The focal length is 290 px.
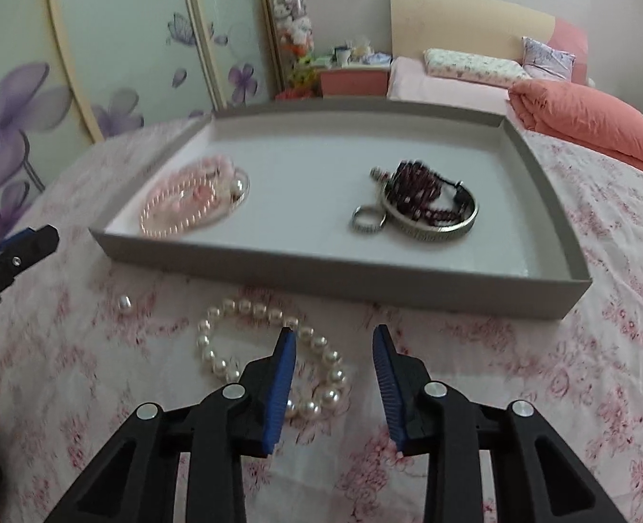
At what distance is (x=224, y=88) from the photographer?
4.732ft

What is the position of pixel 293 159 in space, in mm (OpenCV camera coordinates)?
(-26, -92, 256)

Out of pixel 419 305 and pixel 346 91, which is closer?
pixel 419 305

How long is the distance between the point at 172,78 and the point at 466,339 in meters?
1.528

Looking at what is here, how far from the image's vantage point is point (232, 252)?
0.143 meters

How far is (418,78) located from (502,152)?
58.35 inches

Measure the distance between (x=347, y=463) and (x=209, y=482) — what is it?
0.076 m

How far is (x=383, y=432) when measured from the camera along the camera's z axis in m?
0.109

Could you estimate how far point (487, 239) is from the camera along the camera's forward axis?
169 millimetres

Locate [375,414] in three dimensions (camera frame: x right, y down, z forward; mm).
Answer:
(23, 66, 114)

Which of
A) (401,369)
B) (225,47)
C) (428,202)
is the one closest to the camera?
(401,369)

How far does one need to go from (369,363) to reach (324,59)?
2.138 m

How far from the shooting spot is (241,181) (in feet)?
0.765

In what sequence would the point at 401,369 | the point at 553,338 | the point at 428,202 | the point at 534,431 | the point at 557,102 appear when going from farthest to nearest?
the point at 557,102 → the point at 428,202 → the point at 553,338 → the point at 401,369 → the point at 534,431

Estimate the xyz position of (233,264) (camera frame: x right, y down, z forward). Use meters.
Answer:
(-0.047, 0.002, 0.153)

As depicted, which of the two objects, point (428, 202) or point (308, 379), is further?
point (428, 202)

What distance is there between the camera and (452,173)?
21.8 centimetres

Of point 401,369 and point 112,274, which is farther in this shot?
point 112,274

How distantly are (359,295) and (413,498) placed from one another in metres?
0.101

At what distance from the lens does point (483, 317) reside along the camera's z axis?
0.444 feet

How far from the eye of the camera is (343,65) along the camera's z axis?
1616 mm

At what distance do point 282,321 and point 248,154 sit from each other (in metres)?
0.197

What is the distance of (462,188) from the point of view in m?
0.188
